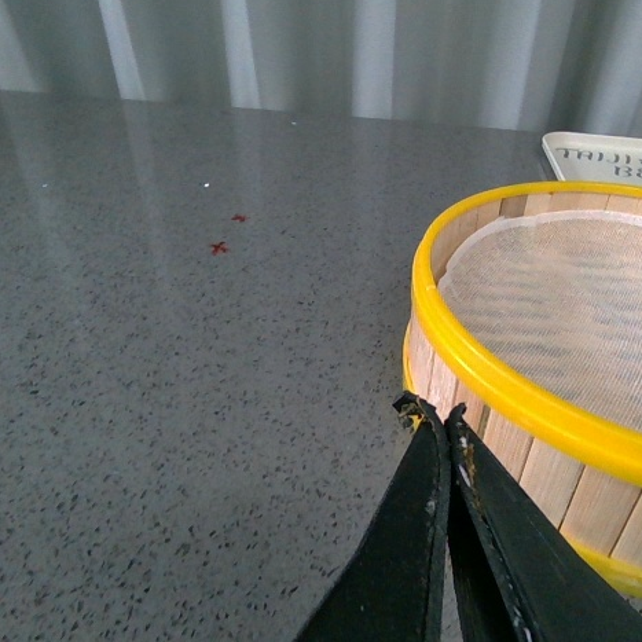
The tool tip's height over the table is 10 cm.
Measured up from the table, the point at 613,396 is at 3 cm.
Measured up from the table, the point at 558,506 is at 3 cm.
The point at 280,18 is 10 cm above the table.
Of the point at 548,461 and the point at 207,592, the point at 207,592 is lower.
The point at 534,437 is 5 cm above the table.
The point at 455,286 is 4 cm above the table.
